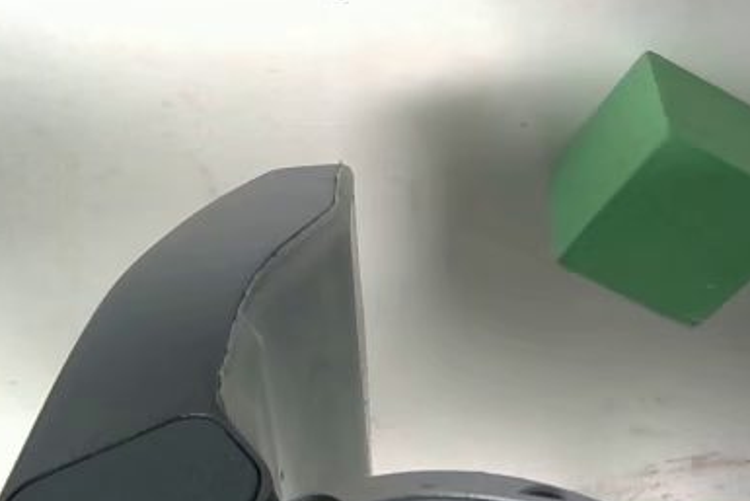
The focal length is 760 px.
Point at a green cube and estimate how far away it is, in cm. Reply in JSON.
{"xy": [684, 188], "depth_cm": 15.6}
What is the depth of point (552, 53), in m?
0.187
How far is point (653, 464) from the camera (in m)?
0.273
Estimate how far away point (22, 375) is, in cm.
31.0
